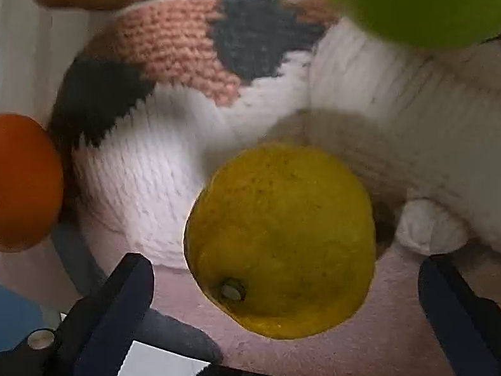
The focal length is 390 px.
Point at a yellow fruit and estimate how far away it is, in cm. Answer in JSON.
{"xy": [281, 227], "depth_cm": 9.1}
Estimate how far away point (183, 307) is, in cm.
16.4
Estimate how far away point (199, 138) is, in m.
0.153
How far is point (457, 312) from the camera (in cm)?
8.2
